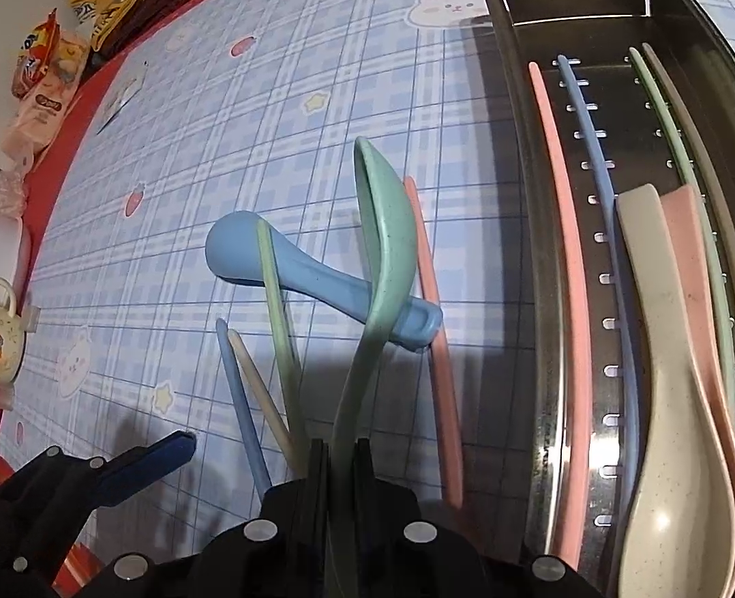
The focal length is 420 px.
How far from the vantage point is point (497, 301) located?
0.480 feet

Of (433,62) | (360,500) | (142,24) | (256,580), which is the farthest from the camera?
(142,24)

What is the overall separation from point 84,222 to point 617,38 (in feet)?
1.47

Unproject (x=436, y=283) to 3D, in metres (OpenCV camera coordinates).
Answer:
(0.026, -0.006, 0.159)

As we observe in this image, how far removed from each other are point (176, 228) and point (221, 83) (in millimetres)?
134

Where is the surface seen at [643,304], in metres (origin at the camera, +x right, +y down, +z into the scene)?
(0.082, 0.000, 0.105)

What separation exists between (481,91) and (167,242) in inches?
8.16

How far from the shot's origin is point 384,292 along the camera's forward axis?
11.5cm

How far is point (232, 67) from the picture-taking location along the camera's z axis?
0.969 feet

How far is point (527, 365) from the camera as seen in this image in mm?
134

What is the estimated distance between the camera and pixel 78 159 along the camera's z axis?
0.43 m

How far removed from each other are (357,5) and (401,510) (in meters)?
0.31

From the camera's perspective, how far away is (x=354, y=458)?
0.358 feet

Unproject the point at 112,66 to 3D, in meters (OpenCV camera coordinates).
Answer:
(-0.406, -0.400, 0.522)

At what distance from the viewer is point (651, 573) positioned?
80 millimetres

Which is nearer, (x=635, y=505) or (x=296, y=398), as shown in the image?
(x=635, y=505)

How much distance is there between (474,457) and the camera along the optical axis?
0.433 ft

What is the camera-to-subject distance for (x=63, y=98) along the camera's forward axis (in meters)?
0.57

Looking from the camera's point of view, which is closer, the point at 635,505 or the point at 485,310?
the point at 635,505

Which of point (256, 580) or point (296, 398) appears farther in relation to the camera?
point (296, 398)

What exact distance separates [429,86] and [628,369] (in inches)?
6.27

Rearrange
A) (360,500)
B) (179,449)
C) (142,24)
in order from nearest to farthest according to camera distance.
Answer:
(360,500) → (179,449) → (142,24)

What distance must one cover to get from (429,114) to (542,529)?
0.579 ft
